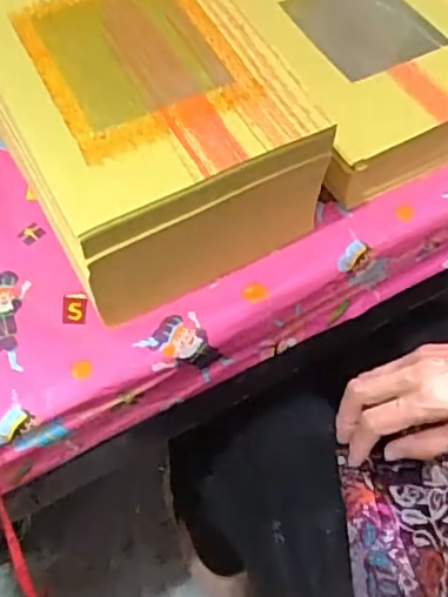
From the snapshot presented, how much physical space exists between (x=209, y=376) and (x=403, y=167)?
0.201 m

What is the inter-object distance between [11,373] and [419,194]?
0.306m

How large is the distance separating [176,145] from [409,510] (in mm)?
325

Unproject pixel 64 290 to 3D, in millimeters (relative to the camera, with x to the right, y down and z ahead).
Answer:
(-108, -5, 442)

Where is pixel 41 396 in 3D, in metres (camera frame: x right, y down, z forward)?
(-0.111, 0.060, 0.400)

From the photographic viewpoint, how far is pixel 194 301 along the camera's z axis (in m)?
0.436

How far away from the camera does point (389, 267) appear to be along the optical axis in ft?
1.581

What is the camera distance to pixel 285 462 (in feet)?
1.964

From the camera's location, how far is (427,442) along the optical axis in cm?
45.9

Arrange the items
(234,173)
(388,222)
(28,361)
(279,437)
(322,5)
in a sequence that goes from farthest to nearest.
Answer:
1. (279,437)
2. (322,5)
3. (388,222)
4. (28,361)
5. (234,173)

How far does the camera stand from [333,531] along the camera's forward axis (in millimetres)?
497

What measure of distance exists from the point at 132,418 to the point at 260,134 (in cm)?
20.4

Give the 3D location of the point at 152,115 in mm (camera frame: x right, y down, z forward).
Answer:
(-41, -105, 381)

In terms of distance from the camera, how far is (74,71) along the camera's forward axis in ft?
1.294

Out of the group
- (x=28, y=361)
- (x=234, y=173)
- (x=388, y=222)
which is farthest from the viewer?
(x=388, y=222)

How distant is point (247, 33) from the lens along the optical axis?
0.414 metres

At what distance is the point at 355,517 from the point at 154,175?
285mm

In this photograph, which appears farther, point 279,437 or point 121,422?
point 279,437

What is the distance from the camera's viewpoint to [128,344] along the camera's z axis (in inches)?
16.46

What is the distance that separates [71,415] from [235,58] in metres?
0.241

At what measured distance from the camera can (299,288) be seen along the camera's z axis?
0.444 m

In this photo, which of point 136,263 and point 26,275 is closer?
point 136,263
